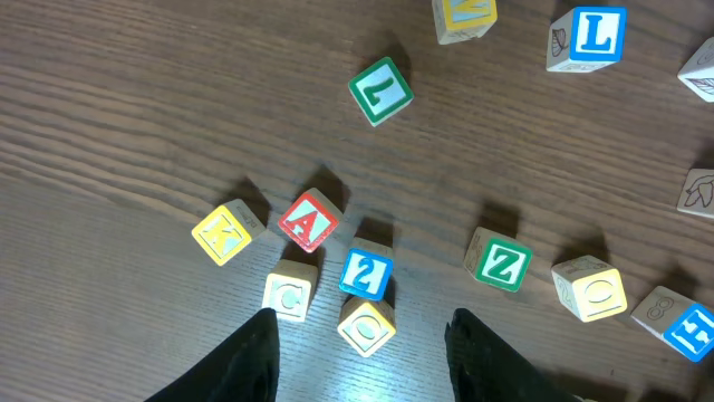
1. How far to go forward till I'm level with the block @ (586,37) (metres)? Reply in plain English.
The remaining forward travel before the fingers are even with the block @ (586,37) is 0.159 m.
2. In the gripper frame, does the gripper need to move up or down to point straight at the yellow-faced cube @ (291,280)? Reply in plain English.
In the end effector's frame, pointing straight at the yellow-faced cube @ (291,280) requires the gripper to move down.
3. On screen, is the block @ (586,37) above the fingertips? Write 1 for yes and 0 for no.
1.
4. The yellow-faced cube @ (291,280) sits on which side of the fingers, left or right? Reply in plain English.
The lateral correction needed for the yellow-faced cube @ (291,280) is to the left.
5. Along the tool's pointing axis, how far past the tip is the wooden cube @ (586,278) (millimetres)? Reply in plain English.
The approach-axis offset between the TCP and the wooden cube @ (586,278) is 113 mm.
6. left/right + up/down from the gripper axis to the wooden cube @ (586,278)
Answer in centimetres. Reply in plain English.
Aligning the claw with the wooden cube @ (586,278) in gripper coordinates takes 14.4 cm to the right and 7.2 cm down.
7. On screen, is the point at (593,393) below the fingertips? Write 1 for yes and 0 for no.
1.
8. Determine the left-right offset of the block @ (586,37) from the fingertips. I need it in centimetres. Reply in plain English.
The side-to-side move that centers the gripper on the block @ (586,37) is 13.2 cm to the right.
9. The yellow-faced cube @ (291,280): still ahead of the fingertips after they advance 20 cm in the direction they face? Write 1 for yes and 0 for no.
0
